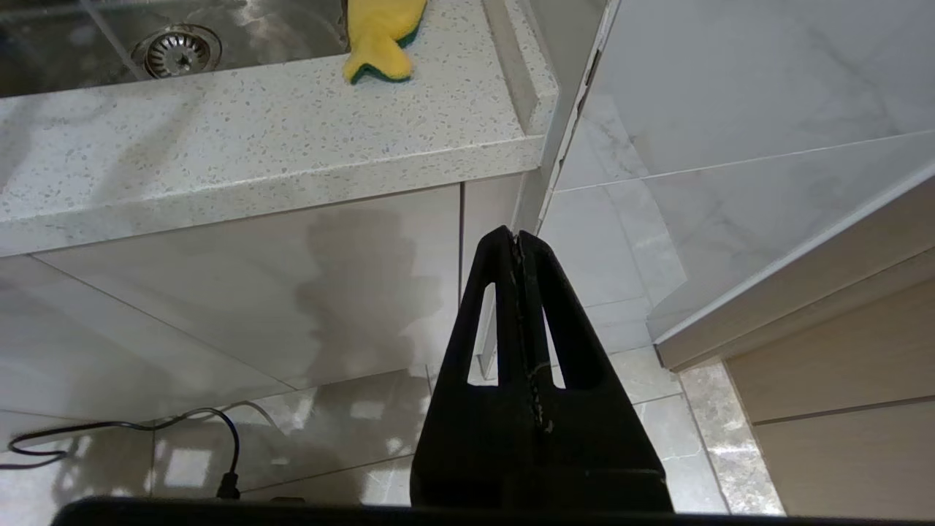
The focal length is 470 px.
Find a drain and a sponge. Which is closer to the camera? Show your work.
Drain: pixel (180, 52), depth ≈ 60.5 cm
Sponge: pixel (384, 20), depth ≈ 32.1 cm
Depths: 32.1 < 60.5
Closer: sponge
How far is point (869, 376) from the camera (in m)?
0.68
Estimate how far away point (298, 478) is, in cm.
97.4
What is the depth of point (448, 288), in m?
0.59
